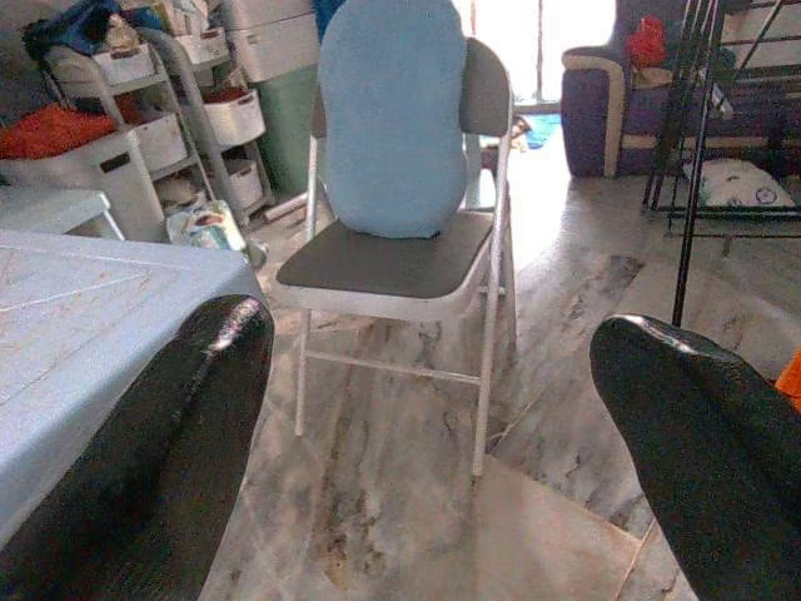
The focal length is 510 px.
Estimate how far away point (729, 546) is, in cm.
7.0
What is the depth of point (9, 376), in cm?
24.9
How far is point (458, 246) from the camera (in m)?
0.939
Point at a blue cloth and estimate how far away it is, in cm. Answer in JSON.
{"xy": [391, 53], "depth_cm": 91.3}
